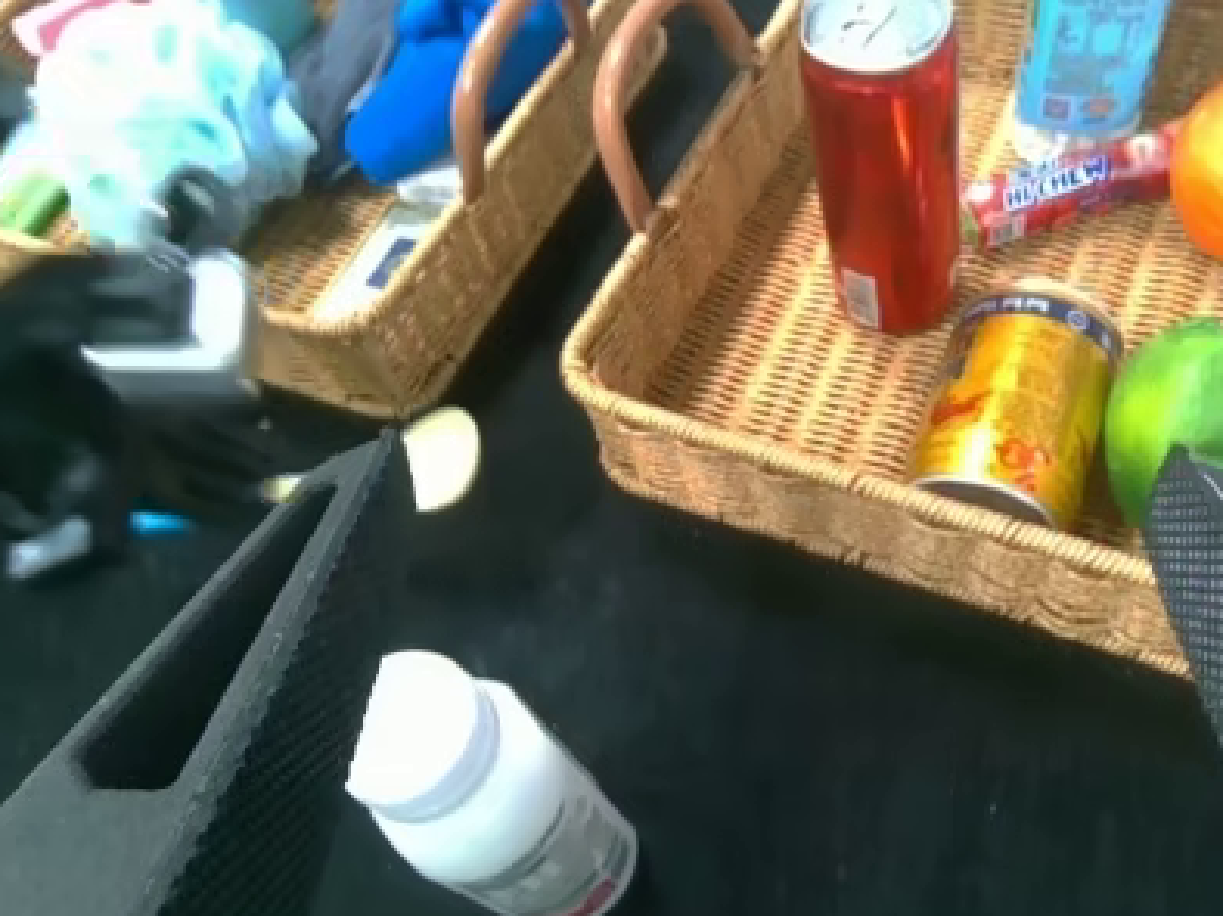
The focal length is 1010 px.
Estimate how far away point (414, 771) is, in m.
0.243
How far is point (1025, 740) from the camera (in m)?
0.366
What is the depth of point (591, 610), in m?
0.424
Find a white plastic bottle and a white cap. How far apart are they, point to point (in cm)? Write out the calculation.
White plastic bottle: at (495, 811), depth ≈ 26.5 cm
White cap: at (423, 752), depth ≈ 24.3 cm
Gap in the image plane ≈ 2.4 cm
Depth gap = 26.5 - 24.3 = 2.2 cm
Straight-line distance = sqrt(gap in the image plane^2 + depth gap^2) = sqrt(2.4^2 + 2.2^2) = 3.3 cm
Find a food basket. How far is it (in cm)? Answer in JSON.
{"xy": [755, 402], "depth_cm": 45.7}
